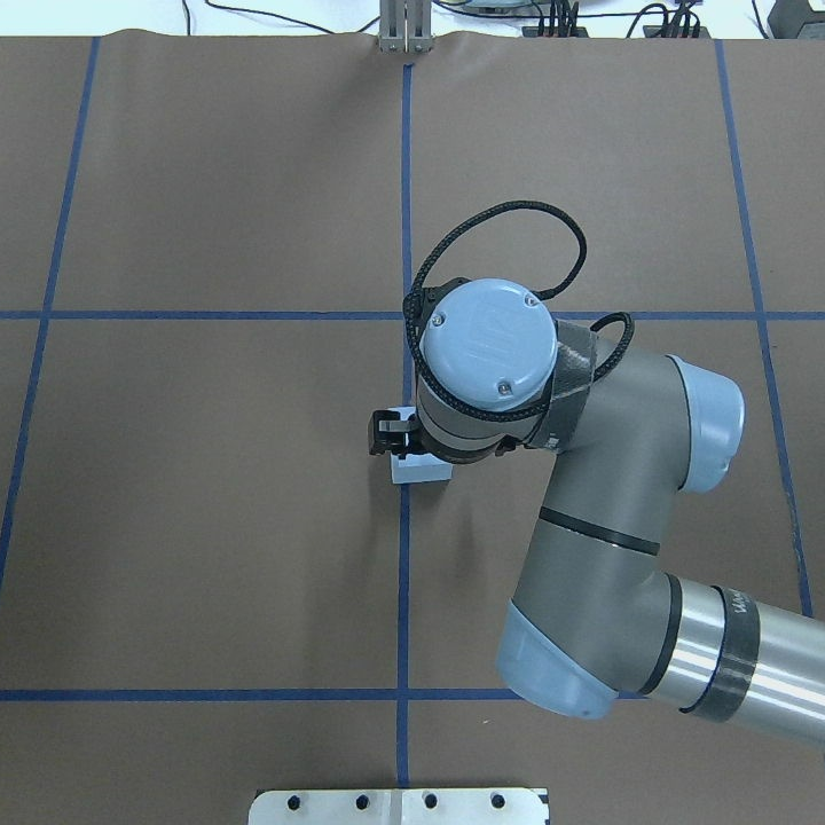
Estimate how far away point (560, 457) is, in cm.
48.6
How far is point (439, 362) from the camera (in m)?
0.448
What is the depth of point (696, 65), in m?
1.031
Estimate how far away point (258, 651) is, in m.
0.770
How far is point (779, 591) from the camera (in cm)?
79.5
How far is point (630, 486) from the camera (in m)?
0.462
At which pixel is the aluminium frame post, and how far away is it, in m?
(405, 25), 0.991 m
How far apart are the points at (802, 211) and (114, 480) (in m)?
0.839
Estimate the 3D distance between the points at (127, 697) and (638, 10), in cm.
112.8
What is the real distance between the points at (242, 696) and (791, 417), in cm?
63.2
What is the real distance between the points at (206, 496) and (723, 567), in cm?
52.7
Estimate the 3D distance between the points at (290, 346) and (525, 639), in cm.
51.0
